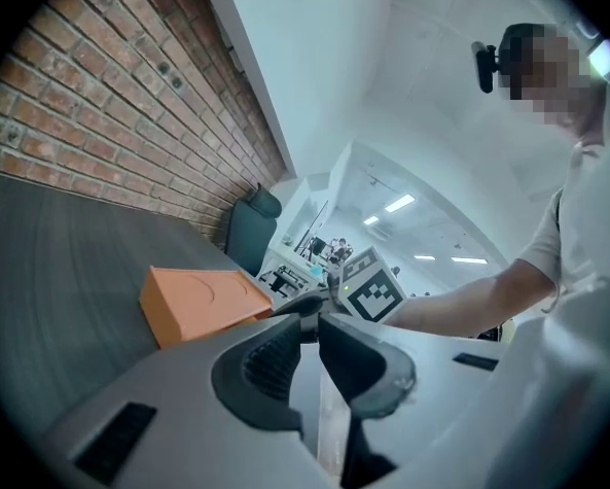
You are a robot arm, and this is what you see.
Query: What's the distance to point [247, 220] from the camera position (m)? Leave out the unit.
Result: 0.913
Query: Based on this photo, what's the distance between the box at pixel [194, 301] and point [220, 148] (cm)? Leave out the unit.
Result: 69.0
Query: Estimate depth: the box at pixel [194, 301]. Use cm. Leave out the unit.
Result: 21.5
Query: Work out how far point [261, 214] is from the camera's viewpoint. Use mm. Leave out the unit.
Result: 1023
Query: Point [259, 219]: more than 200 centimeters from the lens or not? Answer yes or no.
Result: No.
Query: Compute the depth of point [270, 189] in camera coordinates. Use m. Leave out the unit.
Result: 1.230
